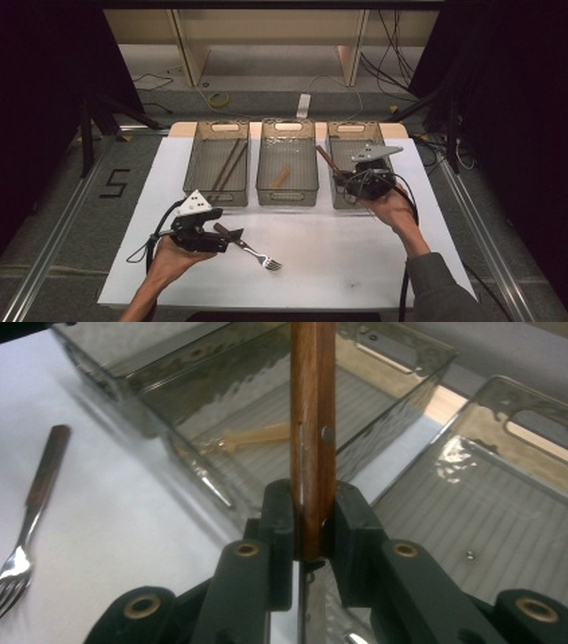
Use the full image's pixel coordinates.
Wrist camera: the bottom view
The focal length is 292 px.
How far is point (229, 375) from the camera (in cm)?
29.0
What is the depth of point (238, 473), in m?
0.283
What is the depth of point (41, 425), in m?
0.313
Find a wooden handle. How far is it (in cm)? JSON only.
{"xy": [312, 423], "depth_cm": 8.5}
